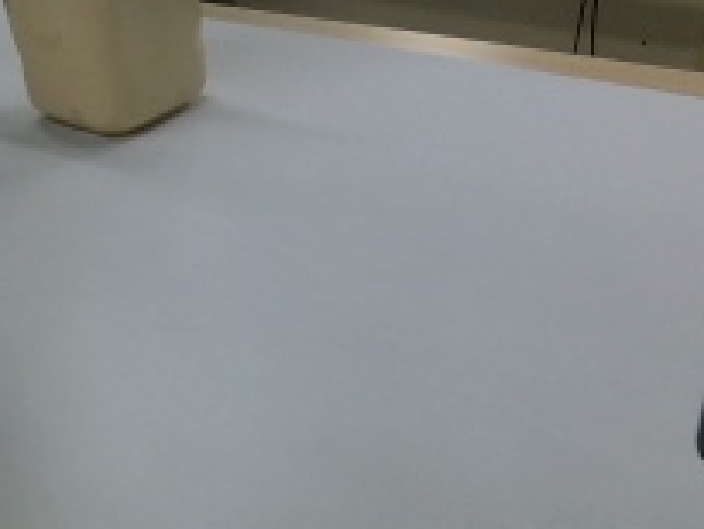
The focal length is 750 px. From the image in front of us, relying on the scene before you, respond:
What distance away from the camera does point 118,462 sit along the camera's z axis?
20.3 centimetres

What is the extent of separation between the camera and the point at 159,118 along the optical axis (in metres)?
0.40

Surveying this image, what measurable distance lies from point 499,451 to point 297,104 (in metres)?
0.26

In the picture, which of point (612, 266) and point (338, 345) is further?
point (612, 266)

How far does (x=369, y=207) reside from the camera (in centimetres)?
32.1

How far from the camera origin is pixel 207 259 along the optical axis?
11.33 inches

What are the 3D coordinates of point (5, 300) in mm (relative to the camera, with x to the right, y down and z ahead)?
(-129, 13, 265)

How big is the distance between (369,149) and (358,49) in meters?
0.15

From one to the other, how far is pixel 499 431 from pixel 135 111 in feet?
0.84

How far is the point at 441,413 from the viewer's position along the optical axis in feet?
0.72

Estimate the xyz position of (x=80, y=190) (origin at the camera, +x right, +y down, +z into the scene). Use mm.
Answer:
(-126, -34, 335)

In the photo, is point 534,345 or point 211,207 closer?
point 534,345

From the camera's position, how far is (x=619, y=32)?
4.806ft

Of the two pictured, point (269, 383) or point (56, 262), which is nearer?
point (269, 383)

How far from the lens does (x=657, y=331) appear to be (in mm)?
252

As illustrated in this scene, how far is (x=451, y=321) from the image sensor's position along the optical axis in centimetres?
25.6

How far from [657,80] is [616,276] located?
0.864 ft

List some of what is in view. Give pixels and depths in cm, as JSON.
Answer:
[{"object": "cup", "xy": [97, 8], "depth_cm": 34.1}]
